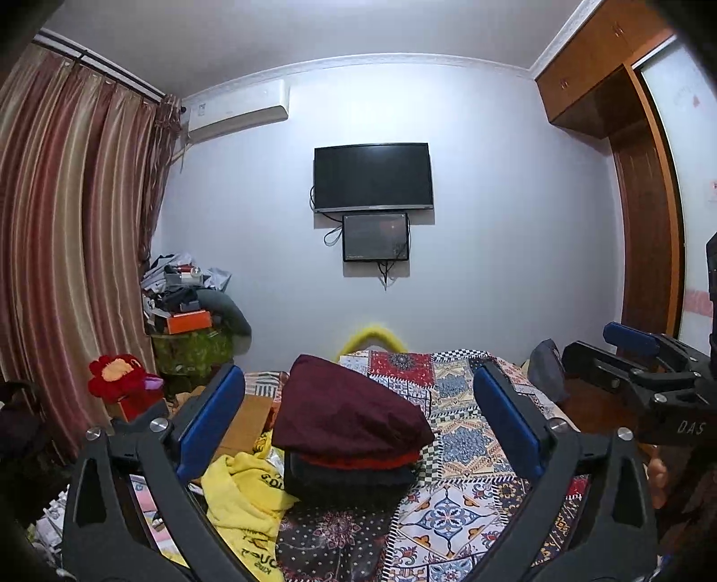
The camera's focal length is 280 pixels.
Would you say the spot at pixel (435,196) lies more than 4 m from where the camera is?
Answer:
no
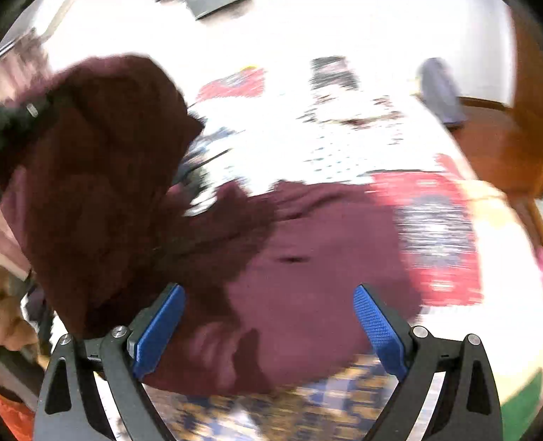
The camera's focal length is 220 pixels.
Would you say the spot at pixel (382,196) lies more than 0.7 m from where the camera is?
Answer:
no
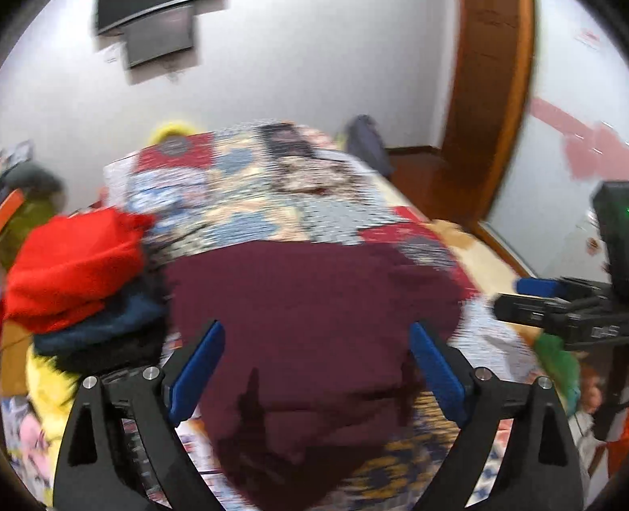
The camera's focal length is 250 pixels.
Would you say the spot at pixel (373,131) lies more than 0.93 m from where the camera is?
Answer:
yes
